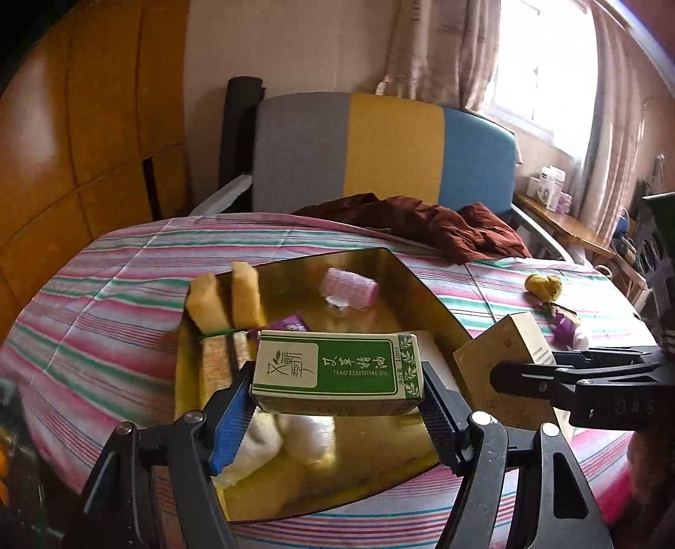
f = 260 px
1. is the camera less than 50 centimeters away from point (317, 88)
nope
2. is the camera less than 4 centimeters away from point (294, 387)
nope
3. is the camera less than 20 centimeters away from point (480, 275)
nope
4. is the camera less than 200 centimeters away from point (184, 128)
yep
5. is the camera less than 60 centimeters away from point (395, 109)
nope
